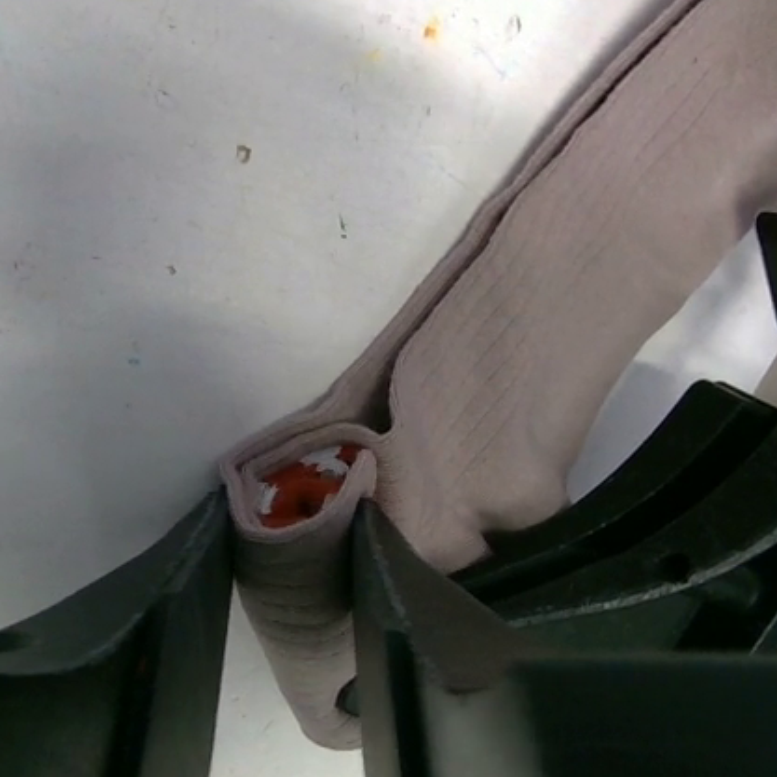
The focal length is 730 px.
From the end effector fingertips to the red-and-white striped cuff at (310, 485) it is 6 millimeters.
